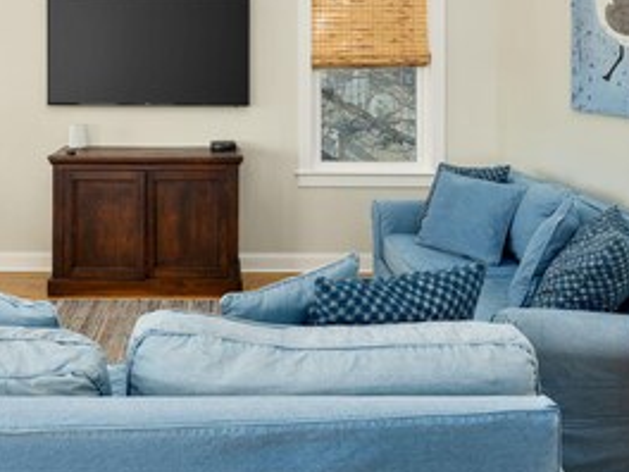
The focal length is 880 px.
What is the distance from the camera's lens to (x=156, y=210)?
5375mm

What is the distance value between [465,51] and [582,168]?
1.60 m

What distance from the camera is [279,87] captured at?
233 inches

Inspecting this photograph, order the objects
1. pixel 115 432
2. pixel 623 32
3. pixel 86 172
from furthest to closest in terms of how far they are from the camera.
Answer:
pixel 86 172, pixel 623 32, pixel 115 432

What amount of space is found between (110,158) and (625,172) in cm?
283

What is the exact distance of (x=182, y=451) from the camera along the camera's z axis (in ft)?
5.13

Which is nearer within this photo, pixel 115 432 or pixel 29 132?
pixel 115 432

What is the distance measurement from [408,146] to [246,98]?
1206 millimetres

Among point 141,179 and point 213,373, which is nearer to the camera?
point 213,373

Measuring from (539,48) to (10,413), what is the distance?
4463 mm

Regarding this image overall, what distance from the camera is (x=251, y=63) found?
230 inches

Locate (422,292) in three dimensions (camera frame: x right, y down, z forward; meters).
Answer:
(0.25, 0.13, 2.18)

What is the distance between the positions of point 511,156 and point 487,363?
14.0 feet

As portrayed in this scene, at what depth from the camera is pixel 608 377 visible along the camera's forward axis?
297 centimetres

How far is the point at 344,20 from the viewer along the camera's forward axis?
5.91 meters

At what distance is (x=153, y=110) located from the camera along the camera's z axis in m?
5.83

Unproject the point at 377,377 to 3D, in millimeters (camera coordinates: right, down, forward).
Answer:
(115, 273, 1786)

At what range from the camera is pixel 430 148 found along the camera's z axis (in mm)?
6179

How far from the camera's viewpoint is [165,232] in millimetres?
5403

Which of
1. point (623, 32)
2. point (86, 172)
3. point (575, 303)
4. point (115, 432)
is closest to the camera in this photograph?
point (115, 432)

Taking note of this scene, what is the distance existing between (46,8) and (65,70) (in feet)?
1.44

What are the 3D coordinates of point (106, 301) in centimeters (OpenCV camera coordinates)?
(-126, 39, 522)

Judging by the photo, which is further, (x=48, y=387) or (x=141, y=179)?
(x=141, y=179)
